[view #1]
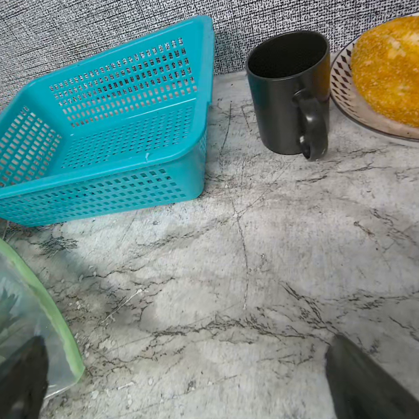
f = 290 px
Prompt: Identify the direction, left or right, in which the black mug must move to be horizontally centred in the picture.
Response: Left

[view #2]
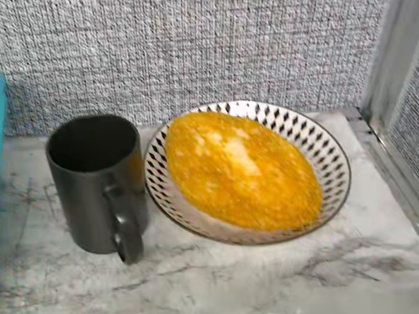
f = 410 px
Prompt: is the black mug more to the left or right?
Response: Left

